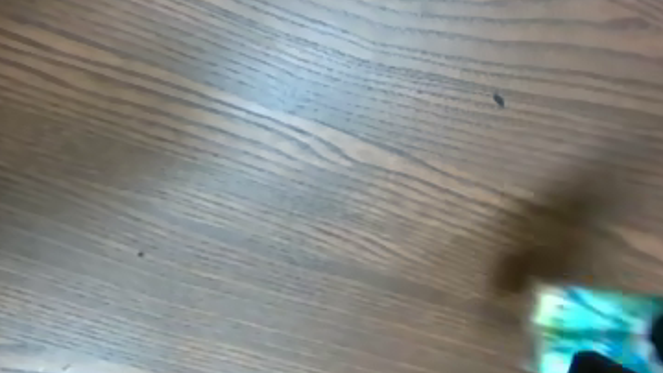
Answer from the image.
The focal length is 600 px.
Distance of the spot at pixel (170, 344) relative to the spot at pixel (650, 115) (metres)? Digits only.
0.319
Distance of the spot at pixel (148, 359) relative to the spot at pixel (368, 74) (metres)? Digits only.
0.199
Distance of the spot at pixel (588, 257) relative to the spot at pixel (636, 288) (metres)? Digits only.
0.046
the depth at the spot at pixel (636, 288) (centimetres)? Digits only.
41.3
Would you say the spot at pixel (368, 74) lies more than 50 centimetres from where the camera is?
no
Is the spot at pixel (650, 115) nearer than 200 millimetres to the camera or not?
no
